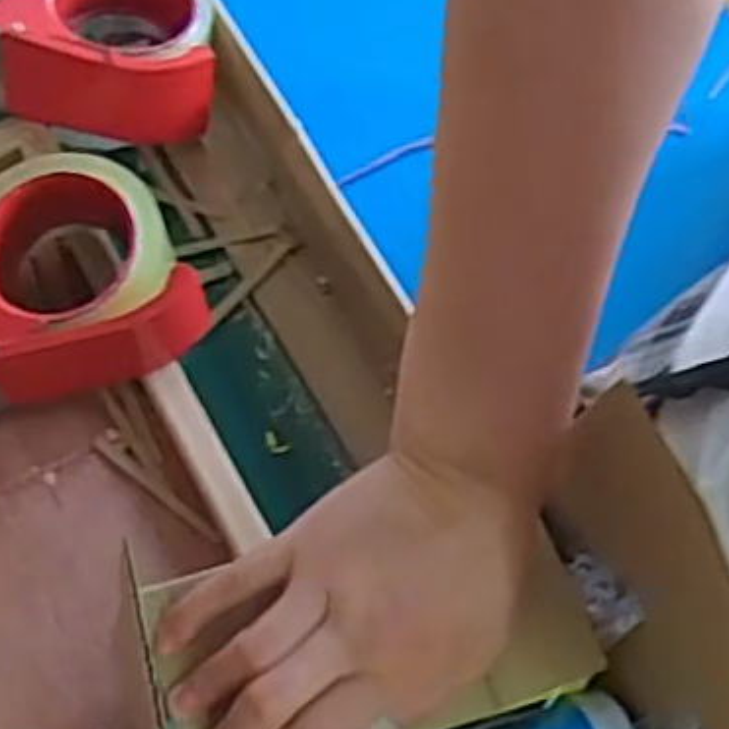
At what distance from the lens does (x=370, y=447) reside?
60.8cm

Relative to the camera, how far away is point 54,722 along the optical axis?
522 mm

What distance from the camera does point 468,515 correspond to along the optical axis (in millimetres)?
422

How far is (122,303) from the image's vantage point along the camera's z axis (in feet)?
1.781

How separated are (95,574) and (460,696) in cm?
21.6

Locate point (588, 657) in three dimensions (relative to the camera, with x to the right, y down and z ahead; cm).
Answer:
(8.2, 10.8, 43.7)

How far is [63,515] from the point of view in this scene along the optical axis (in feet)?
1.859

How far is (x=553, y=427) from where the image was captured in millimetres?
420

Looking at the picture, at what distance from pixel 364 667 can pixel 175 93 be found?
35.1 centimetres

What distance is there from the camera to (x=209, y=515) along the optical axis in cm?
56.7

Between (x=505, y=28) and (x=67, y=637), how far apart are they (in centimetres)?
34.1

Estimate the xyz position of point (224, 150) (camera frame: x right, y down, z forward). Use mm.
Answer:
(-79, -118, 669)

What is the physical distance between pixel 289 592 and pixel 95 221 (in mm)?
277

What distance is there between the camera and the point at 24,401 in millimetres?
577

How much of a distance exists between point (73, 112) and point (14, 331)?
0.510 feet

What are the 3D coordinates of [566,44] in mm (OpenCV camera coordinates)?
(58, -93, 369)

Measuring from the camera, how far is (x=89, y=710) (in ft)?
1.729
